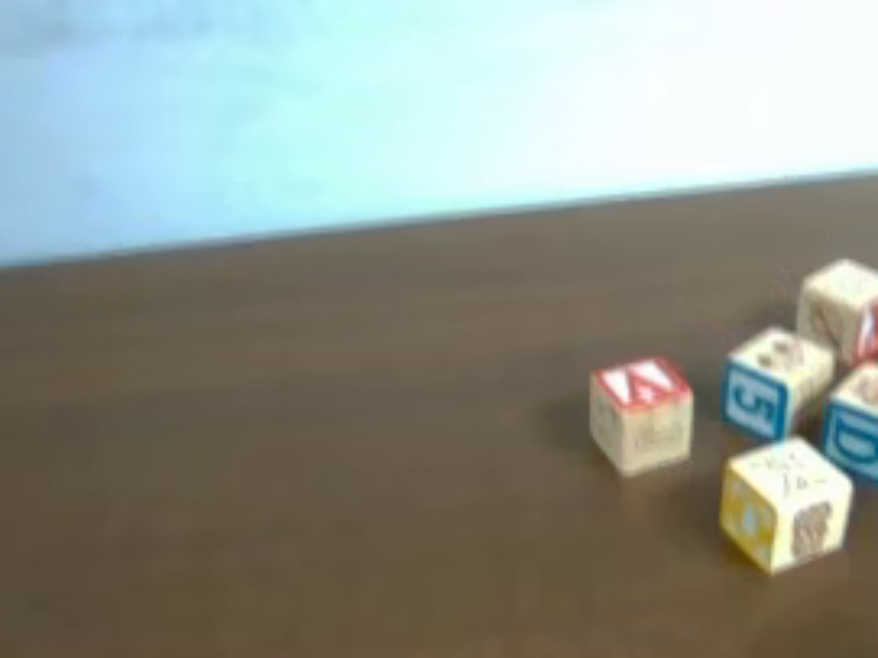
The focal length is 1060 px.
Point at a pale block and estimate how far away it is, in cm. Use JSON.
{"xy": [636, 390], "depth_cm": 40.5}
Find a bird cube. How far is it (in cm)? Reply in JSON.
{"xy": [788, 494], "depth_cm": 34.9}
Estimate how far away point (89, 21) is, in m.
0.540
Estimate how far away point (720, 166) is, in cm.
61.9
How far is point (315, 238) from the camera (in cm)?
60.3
